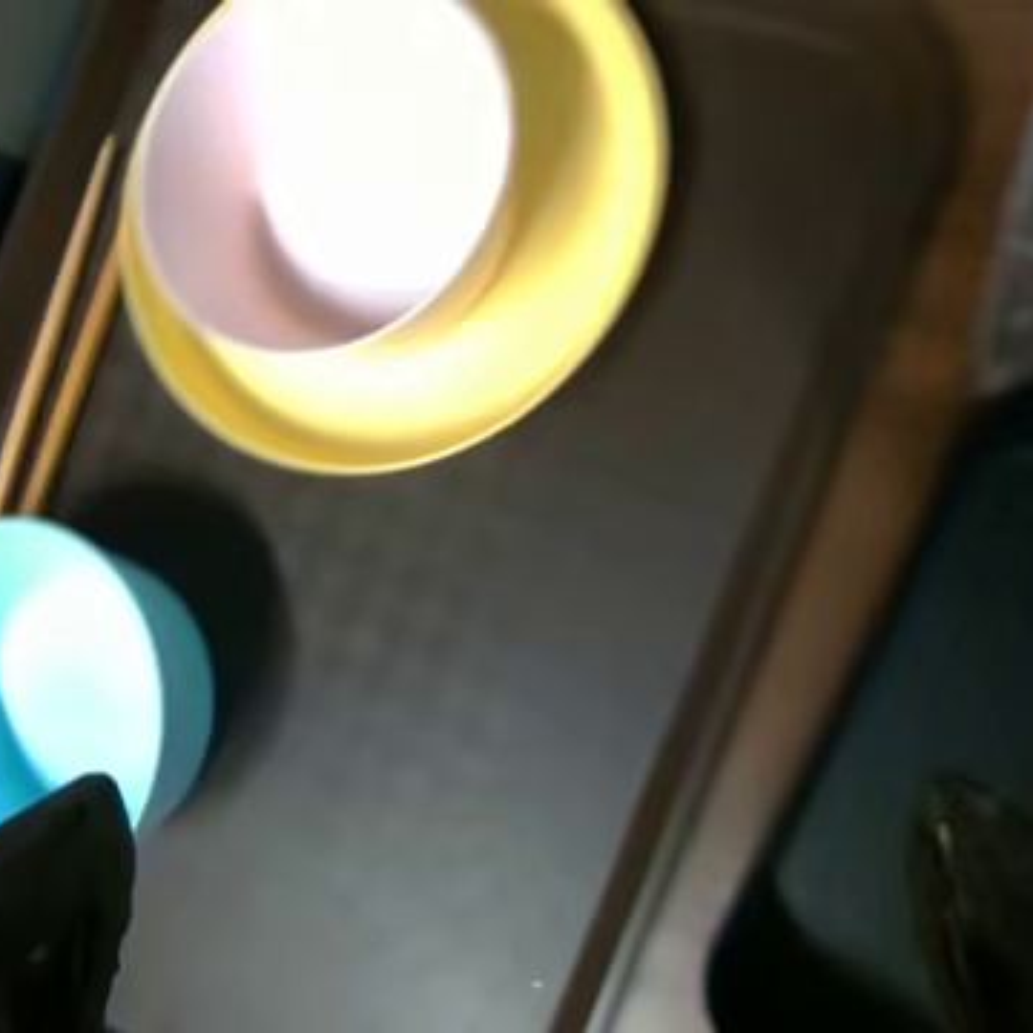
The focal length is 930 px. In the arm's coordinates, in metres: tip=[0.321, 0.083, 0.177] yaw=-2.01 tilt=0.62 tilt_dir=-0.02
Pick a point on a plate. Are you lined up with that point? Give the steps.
Plate: at (377, 406)
Spot straight below the gripper: (677, 714)
Gap right in the image ~ -0.095 m
Gap up in the image ~ 0.097 m
Image right, in the arm's axes = (cos(yaw), sin(yaw)) = (cos(-2.01), sin(-2.01)) = (-0.425, -0.905)
Image up, in the arm's axes = (-sin(yaw), cos(yaw)) = (0.905, -0.425)
Move = gap right * image right + gap up * image up = -0.095 * (-0.425, -0.905) + 0.097 * (0.905, -0.425) = (0.128, 0.045) m
Goal = tip + move = (0.321, 0.083) + (0.128, 0.045) = (0.449, 0.128) m
Distance to move = sqrt(0.128**2 + 0.045**2) = 0.136 m
Lined up (within 0.02 m)? 0.136 >= 0.02, so no
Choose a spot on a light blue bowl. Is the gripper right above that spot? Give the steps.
Light blue bowl: at (32, 678)
Spot straight below the gripper: (677, 714)
Gap right in the image ~ -0.228 m
Gap up in the image ~ 0.005 m
Image right, in the arm's axes = (cos(yaw), sin(yaw)) = (cos(-2.01), sin(-2.01)) = (-0.425, -0.905)
Image up, in the arm's axes = (-sin(yaw), cos(yaw)) = (0.905, -0.425)
Move = gap right * image right + gap up * image up = -0.228 * (-0.425, -0.905) + 0.005 * (0.905, -0.425) = (0.101, 0.204) m
Goal = tip + move = (0.321, 0.083) + (0.101, 0.204) = (0.422, 0.287) m
Distance to move = sqrt(0.101**2 + 0.204**2) = 0.228 m
Lined up (within 0.02 m)? 0.228 >= 0.02, so no
